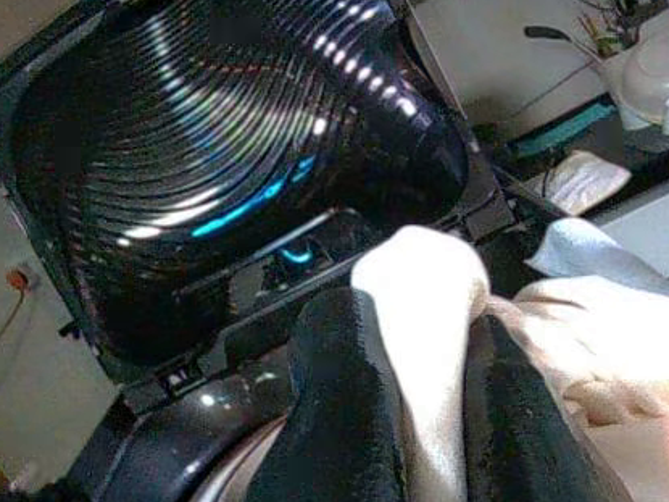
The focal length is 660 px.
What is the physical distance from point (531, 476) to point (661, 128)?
4.210 ft

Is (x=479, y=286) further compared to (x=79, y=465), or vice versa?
(x=79, y=465)

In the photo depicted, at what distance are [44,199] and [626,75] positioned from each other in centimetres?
109.2

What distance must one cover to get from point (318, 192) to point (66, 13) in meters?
0.320

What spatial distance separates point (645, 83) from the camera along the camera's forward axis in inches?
48.31

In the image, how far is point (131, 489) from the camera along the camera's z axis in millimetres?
653

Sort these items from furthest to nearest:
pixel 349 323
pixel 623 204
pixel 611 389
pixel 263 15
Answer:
pixel 623 204 > pixel 263 15 > pixel 611 389 > pixel 349 323

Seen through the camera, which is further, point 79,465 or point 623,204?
point 623,204

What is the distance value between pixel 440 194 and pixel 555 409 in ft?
1.845

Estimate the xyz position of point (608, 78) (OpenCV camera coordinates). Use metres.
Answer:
(0.575, -0.361, 1.361)

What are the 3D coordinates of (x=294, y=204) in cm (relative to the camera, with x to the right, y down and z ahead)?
(-3.9, -4.5, 64.9)

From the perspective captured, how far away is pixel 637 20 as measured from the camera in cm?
136.1

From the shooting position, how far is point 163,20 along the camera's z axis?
671 mm

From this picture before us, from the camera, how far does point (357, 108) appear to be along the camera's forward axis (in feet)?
2.073

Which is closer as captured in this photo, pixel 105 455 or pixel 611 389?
pixel 611 389

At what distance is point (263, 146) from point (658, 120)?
0.884m

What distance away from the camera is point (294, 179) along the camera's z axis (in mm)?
647

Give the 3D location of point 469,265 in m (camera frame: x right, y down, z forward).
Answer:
(0.019, 0.002, 0.090)

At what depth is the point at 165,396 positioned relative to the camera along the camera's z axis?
761 mm

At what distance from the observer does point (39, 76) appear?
2.290 ft

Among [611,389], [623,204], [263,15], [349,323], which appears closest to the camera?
[349,323]

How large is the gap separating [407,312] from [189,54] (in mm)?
638

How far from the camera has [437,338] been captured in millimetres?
76
